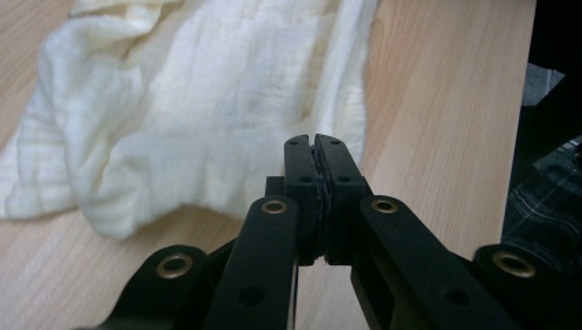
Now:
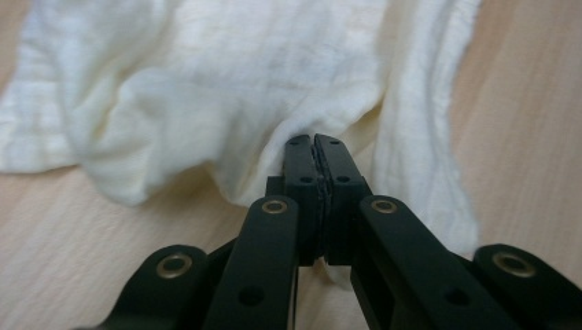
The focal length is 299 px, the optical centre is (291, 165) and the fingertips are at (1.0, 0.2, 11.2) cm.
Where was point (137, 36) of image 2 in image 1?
[122, 108]
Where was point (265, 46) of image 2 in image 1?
[221, 101]
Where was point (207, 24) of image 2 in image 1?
[176, 94]
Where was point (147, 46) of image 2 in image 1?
[128, 114]
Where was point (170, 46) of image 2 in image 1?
[147, 112]
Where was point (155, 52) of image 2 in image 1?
[134, 117]
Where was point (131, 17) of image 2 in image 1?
[117, 95]
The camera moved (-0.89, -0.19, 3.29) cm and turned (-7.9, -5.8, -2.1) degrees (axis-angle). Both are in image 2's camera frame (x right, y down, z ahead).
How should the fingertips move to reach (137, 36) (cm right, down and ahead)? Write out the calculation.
Match in image 1: (122, 108)
Lens distortion: small
Corrected for the turn = (122, 108) rotated by (7.9, 5.8, 2.1) degrees = (157, 62)
Parallax in y = 62 - 36 = 26 px
Pixels from centre = 62 - 165 = -103 px
Depth = (focal length * move down - pixels from centre * move ahead) / parallax = (299 * (-0.19) - (-103) * 3.29) / 26 = (-56.81 - (-338.87)) / 26 = 282.06 / 26 = 10.8 cm
Right of the camera = (x - centre x) * depth / focal length = (137 - 291) * 10.8 / 299 = -5.6 cm
Down from the camera = (y - centre y) * depth / focal length = (36 - 165) * 10.8 / 299 = -4.7 cm
From the fingertips = (right, down, depth) - fingertips = (-5.6, -4.7, 10.8) - (1.0, 0.2, 11.2) = (-6.6, -4.9, -0.4) cm
Would the fingertips close on that exact spot? no
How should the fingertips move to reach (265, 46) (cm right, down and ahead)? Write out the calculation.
Match in image 1: (221, 101)
Lens distortion: small, but the point shifts too little to triangulate reliably
Depth ≈ 12.2 cm
Right of the camera = (x - centre x) * depth / focal length = (265 - 291) * 12.2 / 299 = -1.1 cm
Down from the camera = (y - centre y) * depth / focal length = (46 - 165) * 12.2 / 299 = -4.9 cm
From the fingertips = (right, down, depth) - fingertips = (-1.1, -4.9, 12.2) - (1.0, 0.2, 11.2) = (-2.1, -5.1, 1.0) cm
Would the fingertips close on that exact spot? no
